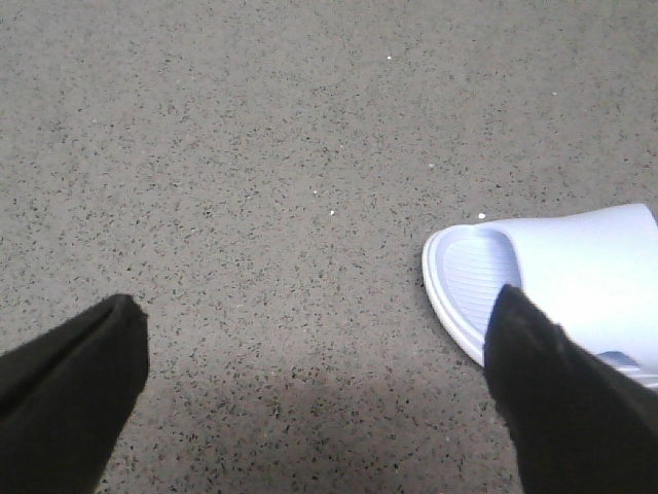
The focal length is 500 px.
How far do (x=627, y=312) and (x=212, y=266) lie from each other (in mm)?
231

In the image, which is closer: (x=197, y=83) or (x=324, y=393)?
(x=324, y=393)

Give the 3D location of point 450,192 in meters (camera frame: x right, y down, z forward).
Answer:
(0.085, -0.022, 0.355)

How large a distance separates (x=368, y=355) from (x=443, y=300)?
0.05 m

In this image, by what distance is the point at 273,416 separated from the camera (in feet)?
0.87

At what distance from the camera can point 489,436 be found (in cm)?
26.6

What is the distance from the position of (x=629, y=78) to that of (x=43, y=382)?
0.49 metres

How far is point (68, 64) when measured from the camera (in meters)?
0.41

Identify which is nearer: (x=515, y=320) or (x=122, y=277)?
(x=515, y=320)

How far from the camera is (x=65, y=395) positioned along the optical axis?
0.07m

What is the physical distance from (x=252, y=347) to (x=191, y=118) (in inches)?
7.38

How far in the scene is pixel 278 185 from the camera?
1.152ft

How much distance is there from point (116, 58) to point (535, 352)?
421mm

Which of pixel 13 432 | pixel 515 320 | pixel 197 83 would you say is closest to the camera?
pixel 13 432

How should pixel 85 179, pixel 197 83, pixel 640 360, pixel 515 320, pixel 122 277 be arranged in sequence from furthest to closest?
pixel 197 83 → pixel 85 179 → pixel 122 277 → pixel 640 360 → pixel 515 320

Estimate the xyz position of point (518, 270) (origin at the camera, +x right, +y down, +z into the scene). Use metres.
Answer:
(0.106, 0.026, 0.284)

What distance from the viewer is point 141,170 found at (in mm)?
353

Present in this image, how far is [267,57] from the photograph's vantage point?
426mm

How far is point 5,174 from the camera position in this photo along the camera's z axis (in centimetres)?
34.5

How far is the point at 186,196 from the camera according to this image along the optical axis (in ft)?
1.12

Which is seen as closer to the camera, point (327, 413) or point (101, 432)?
point (101, 432)

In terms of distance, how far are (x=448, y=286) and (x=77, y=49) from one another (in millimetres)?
354

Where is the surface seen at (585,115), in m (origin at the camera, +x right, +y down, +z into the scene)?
(0.204, -0.086, 0.405)
